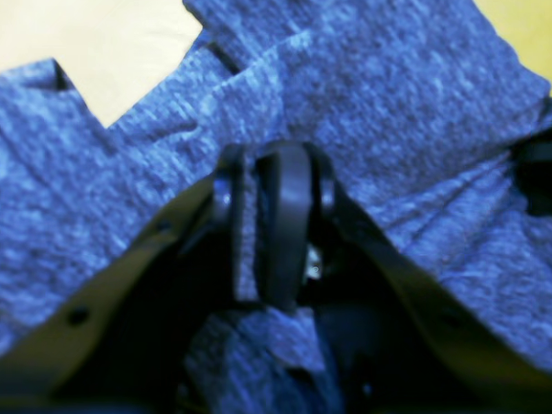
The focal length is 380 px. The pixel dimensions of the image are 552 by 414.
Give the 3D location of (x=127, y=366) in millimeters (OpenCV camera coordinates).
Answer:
(-26, 27, 65)

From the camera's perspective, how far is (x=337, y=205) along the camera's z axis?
0.093 metres

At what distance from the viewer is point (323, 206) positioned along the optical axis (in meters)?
0.091

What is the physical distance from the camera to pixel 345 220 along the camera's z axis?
0.088 m

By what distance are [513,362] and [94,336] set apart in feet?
0.207

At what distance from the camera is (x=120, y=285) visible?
0.223 feet

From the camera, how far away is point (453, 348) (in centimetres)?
5.7

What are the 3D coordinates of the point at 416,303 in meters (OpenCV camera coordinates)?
(0.024, 0.017, 0.065)

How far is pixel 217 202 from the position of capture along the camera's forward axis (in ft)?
0.299

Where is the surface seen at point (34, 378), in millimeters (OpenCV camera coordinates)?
(-32, 23, 49)

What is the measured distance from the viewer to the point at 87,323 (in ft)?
0.197

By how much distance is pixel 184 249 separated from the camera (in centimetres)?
8.2

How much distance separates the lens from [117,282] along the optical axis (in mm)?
69
